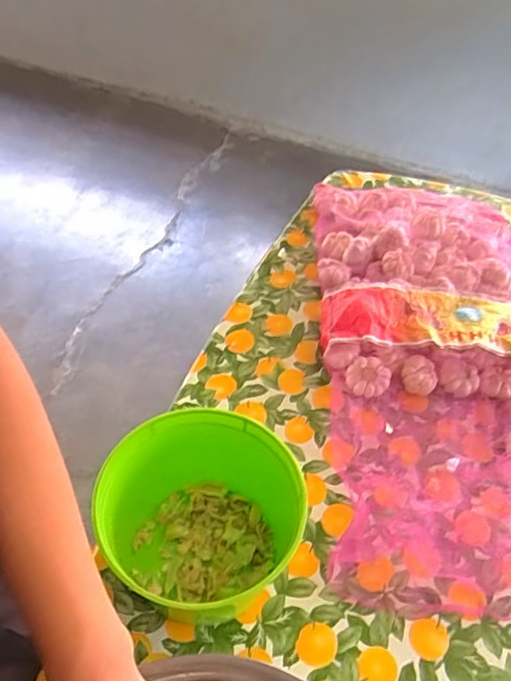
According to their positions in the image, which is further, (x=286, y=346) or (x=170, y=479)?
(x=286, y=346)

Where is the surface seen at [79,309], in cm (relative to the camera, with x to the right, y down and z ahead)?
(-58.7, -9.9, 184.0)

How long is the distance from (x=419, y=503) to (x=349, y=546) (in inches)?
4.49

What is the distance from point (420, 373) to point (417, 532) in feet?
0.769

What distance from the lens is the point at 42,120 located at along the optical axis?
2.592 meters

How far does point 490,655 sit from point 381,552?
16.2 centimetres

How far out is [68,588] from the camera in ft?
1.125

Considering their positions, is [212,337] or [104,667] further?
[212,337]

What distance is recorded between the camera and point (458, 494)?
0.717 meters

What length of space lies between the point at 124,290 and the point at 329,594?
1.416 meters

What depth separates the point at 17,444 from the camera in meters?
0.355

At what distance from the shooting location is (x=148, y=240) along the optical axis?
201.9 centimetres

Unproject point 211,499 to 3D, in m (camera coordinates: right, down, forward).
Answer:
(-0.056, 0.202, 0.677)

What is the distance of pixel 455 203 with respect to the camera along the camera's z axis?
109.2 cm

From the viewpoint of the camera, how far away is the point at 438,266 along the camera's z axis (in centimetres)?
95.1

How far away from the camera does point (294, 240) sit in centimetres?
103.9

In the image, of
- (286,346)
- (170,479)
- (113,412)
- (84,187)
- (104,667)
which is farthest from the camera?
(84,187)

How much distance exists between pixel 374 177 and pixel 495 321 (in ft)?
1.505

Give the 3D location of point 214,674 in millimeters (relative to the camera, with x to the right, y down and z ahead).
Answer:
(-37, 305, 468)

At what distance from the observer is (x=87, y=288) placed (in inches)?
74.23

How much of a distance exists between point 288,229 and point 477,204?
372 millimetres

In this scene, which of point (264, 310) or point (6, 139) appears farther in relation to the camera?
point (6, 139)

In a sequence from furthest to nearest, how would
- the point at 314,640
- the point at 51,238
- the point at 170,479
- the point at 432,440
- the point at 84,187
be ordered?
the point at 84,187
the point at 51,238
the point at 432,440
the point at 170,479
the point at 314,640
